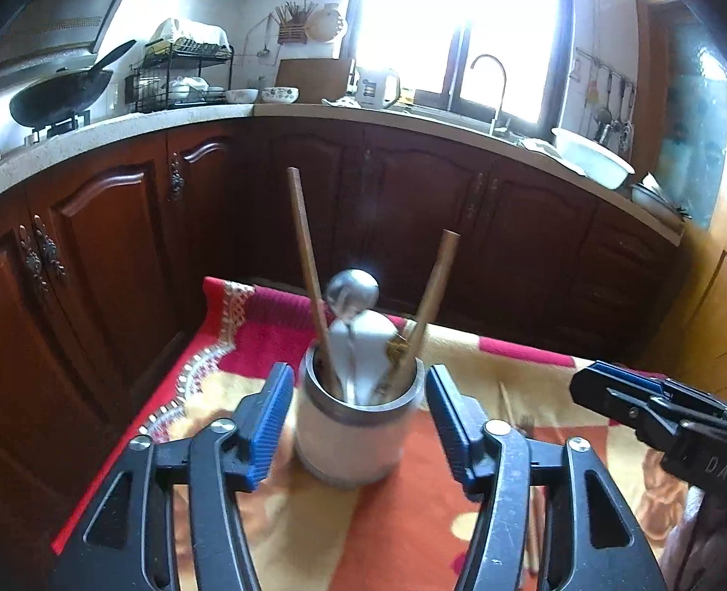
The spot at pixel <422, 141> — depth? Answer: 798 millimeters.
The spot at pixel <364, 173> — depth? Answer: 896 millimeters.
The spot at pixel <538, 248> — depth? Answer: 885 millimeters.
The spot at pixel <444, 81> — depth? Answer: 1140 millimeters.
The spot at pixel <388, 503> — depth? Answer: 223 millimeters.
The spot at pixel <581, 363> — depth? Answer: 332 millimeters.
